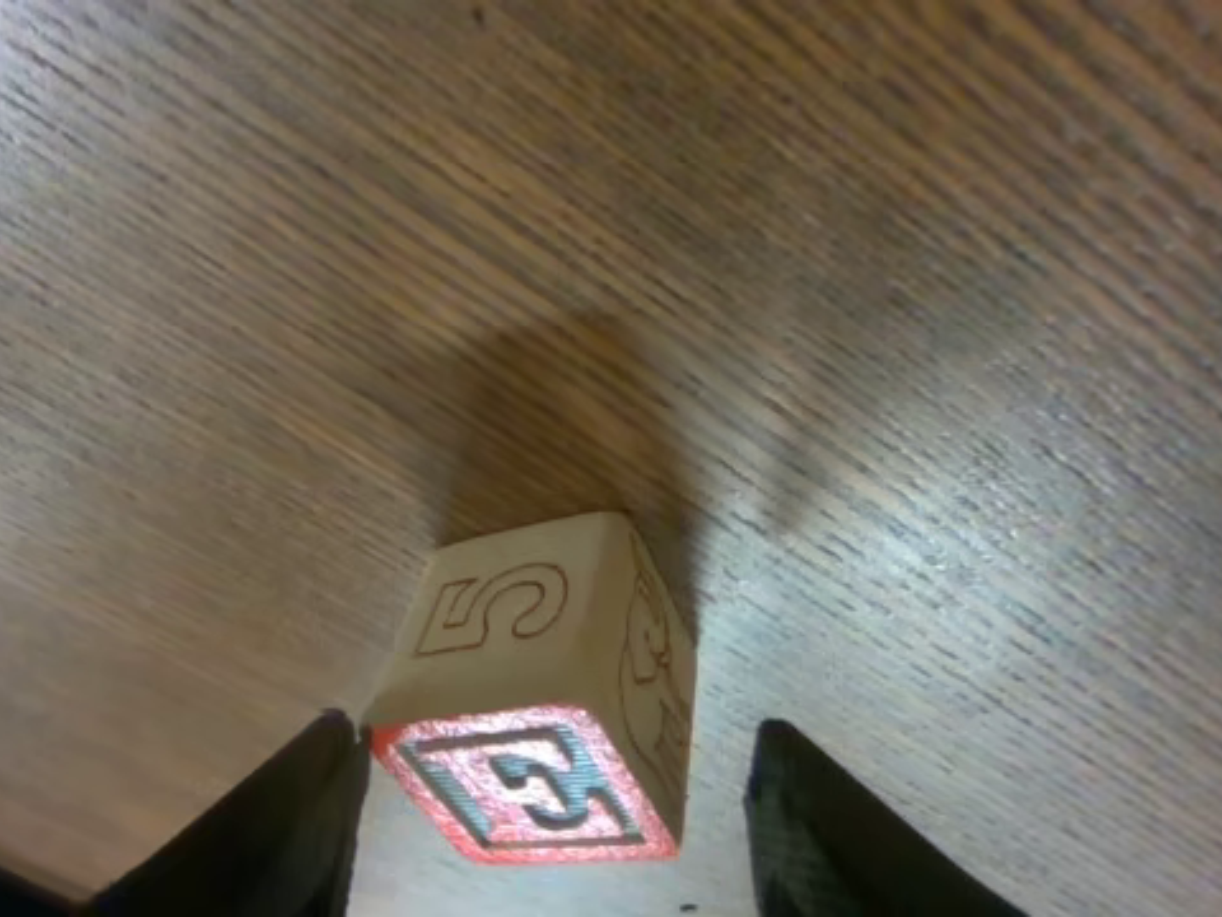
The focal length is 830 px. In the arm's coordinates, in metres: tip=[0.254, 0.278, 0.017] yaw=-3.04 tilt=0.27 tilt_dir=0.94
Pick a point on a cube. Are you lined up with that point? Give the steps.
Cube: at (533, 709)
Going straight down, the gripper lands at: (548, 759)
Gap right in the image ~ -0.001 m
Gap up in the image ~ 0.013 m
Image right, in the arm's axes = (cos(yaw), sin(yaw)) = (cos(-3.04), sin(-3.04)) = (-0.995, -0.101)
Image up, in the arm's axes = (-sin(yaw), cos(yaw)) = (0.101, -0.995)
Move = gap right * image right + gap up * image up = -0.001 * (-0.995, -0.101) + 0.013 * (0.101, -0.995) = (0.002, -0.013) m
Target = tip + move = (0.254, 0.278) + (0.002, -0.013) = (0.256, 0.265) m
Distance to move = sqrt(0.002**2 + (-0.013)**2) = 0.013 m
Lined up (within 0.02 m)? 0.013 < 0.02, so yes
